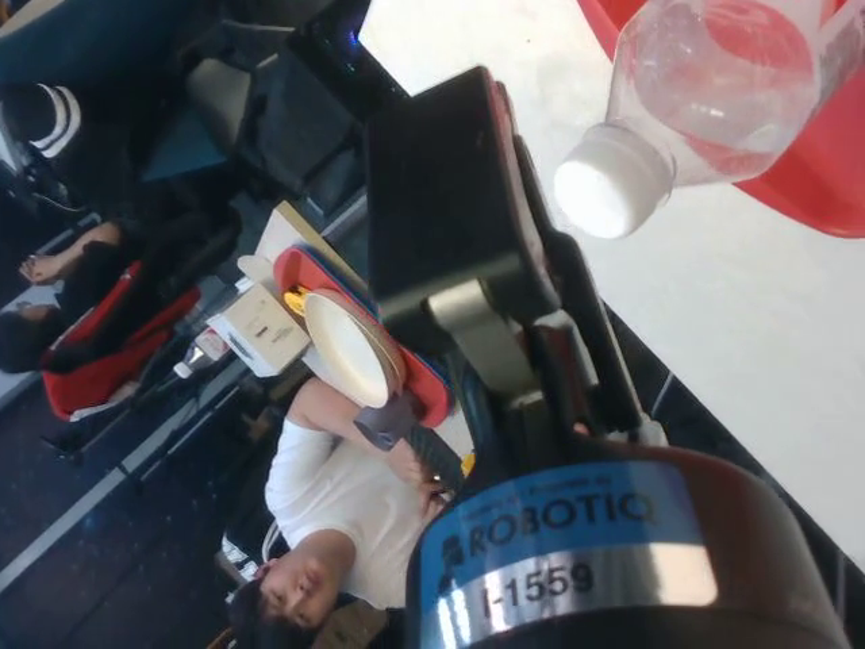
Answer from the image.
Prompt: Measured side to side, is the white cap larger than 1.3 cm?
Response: yes

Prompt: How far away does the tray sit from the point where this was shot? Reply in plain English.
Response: The depth of the tray is 46.7 cm.

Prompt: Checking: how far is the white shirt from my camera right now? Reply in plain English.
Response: The distance from the camera to the white shirt is 194.9 cm.

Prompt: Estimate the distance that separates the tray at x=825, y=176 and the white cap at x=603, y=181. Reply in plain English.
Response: A string stretched from the tray to the white cap would measure 28.2 cm.

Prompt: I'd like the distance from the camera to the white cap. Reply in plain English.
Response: Relative to the camera, the white cap sits at a depth of 24.7 cm.

